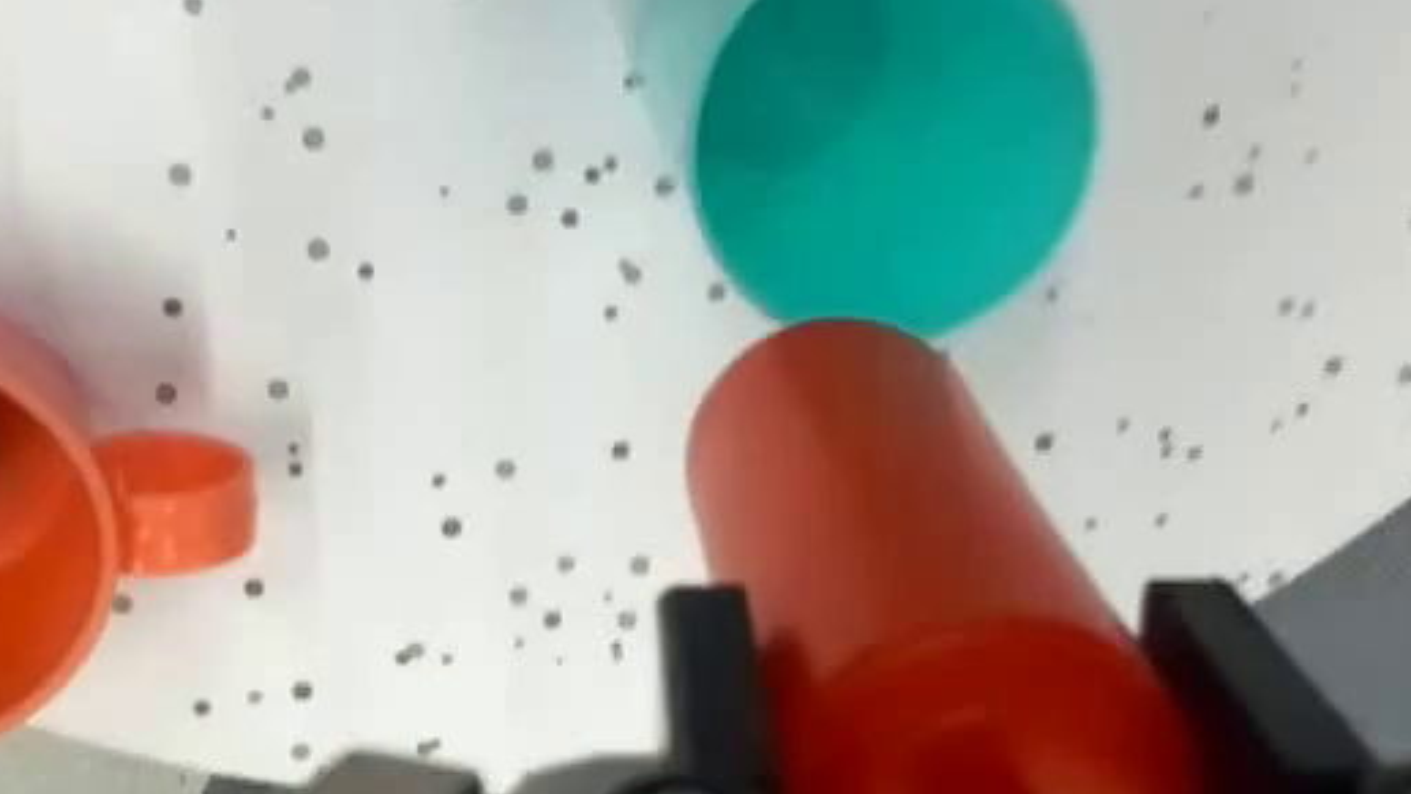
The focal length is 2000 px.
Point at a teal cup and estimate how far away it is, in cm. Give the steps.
Pixel: (896, 126)
Edges: (699, 103), (1095, 147)
Span in the image = √((1095 - 699)² + (147 - 103)²) = 398 px
Actual span ≈ 4.7 cm
Distance from the camera = focal length × actual span / span in the image = 2000 × 4.7 / 398 = 23.6 cm
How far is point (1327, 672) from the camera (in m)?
0.452
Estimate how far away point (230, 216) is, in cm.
27.9
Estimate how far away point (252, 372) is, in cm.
28.9
